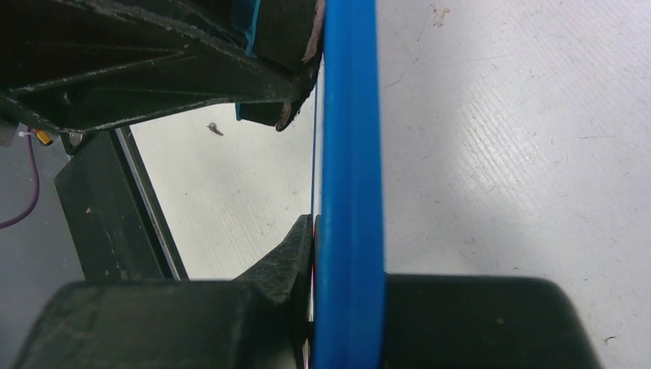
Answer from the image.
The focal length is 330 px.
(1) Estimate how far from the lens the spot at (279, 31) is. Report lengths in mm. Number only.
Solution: 92
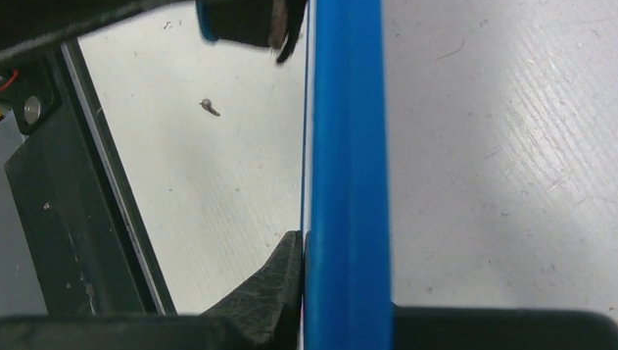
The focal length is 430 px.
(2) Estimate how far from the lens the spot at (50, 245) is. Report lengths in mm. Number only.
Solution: 448
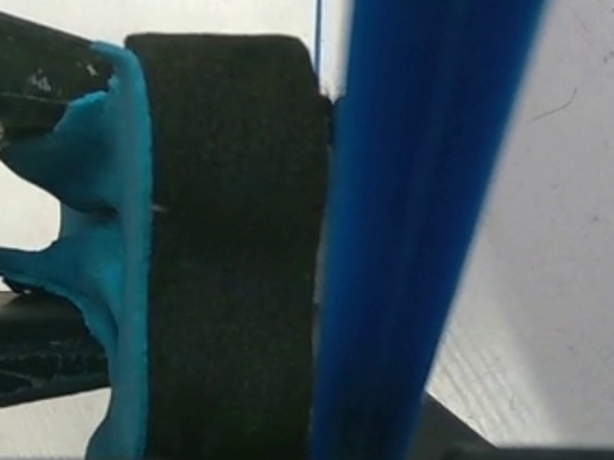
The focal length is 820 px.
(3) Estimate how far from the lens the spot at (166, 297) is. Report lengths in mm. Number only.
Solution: 61
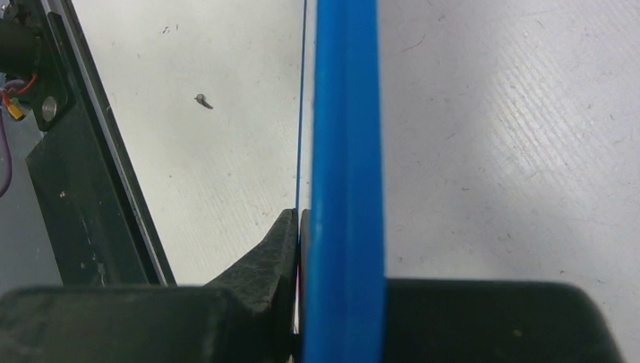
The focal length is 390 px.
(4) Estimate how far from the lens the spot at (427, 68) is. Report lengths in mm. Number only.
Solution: 265
